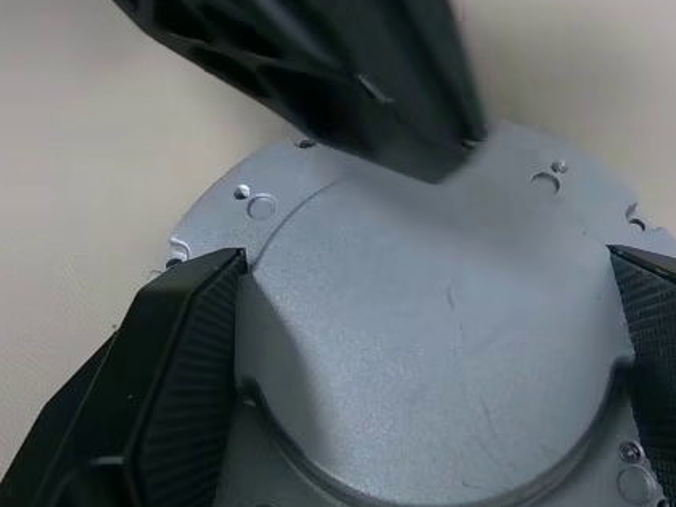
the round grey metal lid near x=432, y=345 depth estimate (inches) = 3.7
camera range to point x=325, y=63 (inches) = 2.7
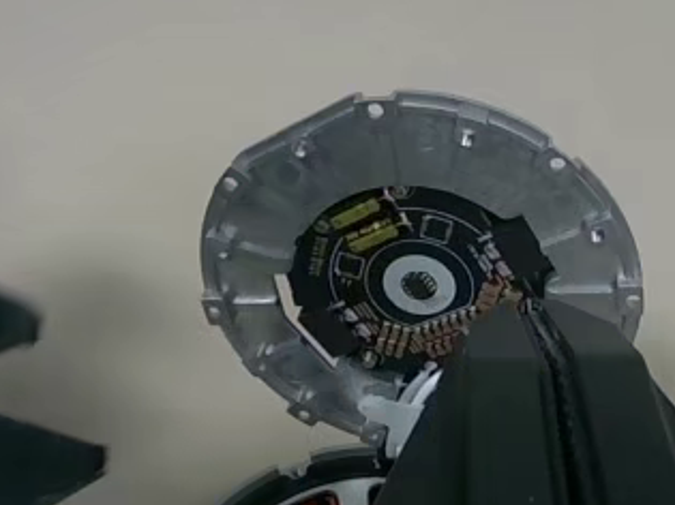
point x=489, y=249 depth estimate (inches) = 5.7
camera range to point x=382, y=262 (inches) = 6.1
